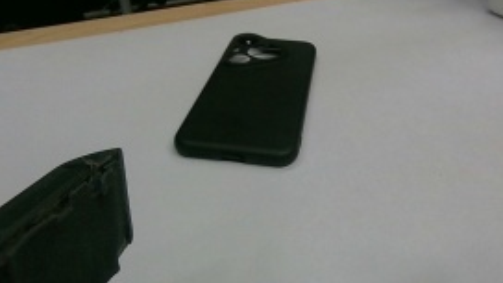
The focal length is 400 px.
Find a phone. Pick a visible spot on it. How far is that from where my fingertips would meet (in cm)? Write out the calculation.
Where the fingertips would meet: at (322, 178), depth ≈ 11.4 cm
Phone: at (241, 128), depth ≈ 25.6 cm
Ahead = object depth - fingertip depth = 25.6 - 11.4 = 14.2 cm
Right of the fingertips ≈ -4.0 cm
Down from the fingertips ≈ -2.3 cm
Total distance = √(ahead² + right² + down²) = √(14.2² + (-4.0)² + (-2.3)²) = 14.9 cm
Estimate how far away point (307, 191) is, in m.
0.229
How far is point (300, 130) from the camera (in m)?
0.260
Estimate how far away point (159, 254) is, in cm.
19.3
